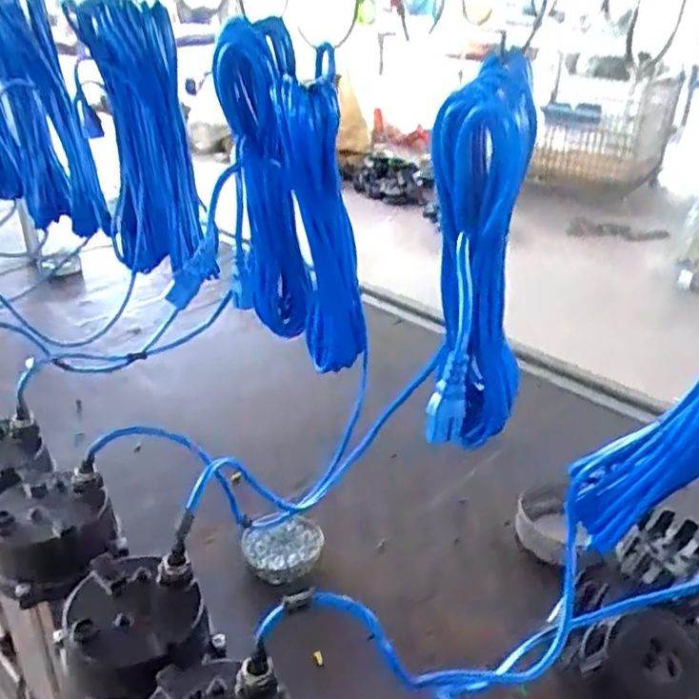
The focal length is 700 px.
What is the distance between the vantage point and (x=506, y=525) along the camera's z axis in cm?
102.5

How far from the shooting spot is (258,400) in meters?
1.48

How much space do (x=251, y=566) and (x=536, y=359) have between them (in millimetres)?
733

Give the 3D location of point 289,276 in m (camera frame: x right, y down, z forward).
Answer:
(-0.070, -0.086, 0.828)

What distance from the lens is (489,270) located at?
1.959ft

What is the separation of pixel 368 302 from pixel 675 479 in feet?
3.04

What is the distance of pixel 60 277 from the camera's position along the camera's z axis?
1664 mm

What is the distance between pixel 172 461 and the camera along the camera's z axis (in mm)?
1029

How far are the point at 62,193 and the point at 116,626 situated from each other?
0.85 meters

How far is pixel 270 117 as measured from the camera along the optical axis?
25.34 inches

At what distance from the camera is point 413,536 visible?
1.02 metres

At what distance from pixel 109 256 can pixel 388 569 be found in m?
1.16

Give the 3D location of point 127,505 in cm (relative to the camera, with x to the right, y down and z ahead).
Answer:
(-32.1, 22.5, 101.5)

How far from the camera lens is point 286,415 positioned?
1.44m

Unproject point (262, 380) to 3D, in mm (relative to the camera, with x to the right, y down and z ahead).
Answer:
(-184, 65, 1487)

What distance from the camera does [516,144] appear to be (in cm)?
53.5

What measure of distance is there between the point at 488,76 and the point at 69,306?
1.29 meters

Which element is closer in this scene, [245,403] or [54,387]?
[54,387]

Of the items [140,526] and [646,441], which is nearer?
[646,441]

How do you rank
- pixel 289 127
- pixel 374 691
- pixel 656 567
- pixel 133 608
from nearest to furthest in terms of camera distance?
pixel 133 608 < pixel 289 127 < pixel 374 691 < pixel 656 567

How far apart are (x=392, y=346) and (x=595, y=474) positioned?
100.3 cm

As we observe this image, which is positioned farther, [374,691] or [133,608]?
[374,691]

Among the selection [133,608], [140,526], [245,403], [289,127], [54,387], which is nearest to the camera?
[133,608]
